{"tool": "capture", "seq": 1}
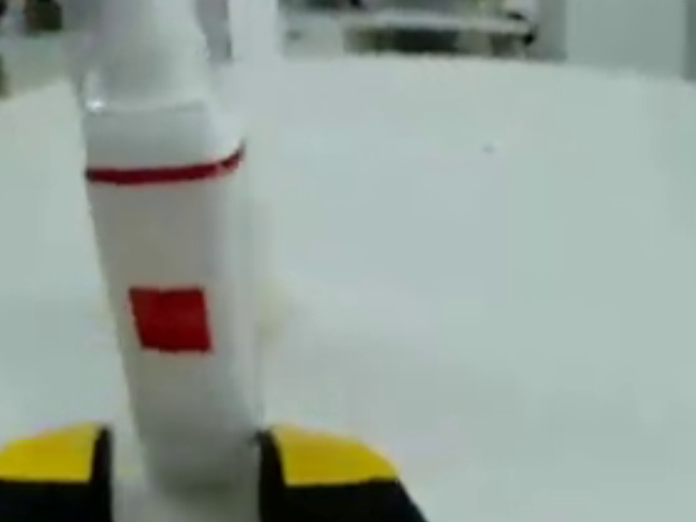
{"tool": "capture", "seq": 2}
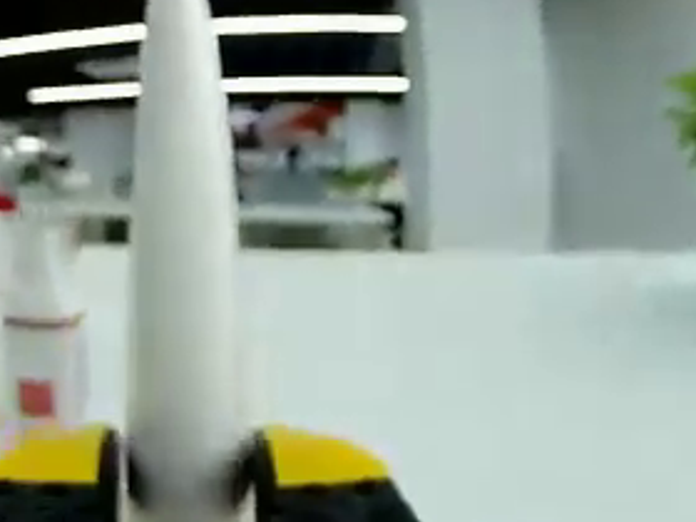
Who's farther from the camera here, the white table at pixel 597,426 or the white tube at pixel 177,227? The white table
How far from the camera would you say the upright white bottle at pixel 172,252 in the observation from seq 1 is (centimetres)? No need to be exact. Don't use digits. Nine centimetres
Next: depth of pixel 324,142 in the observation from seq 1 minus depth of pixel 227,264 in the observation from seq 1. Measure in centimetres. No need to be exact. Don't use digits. Thirty-one centimetres
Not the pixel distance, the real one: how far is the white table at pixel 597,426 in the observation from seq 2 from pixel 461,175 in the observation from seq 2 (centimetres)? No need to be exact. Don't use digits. Two hundred fifty-one centimetres
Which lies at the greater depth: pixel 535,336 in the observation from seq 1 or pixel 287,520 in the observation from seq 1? Pixel 535,336 in the observation from seq 1
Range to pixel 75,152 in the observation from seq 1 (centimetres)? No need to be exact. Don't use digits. Thirty-nine centimetres
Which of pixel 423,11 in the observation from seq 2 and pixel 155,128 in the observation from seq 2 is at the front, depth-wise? Pixel 155,128 in the observation from seq 2
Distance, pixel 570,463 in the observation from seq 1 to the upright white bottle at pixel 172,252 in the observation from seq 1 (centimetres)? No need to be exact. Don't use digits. Twelve centimetres
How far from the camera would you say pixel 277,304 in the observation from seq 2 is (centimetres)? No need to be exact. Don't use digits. Sixty centimetres
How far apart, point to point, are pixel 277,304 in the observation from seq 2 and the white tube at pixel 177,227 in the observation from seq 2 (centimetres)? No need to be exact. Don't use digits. Fifty-two centimetres
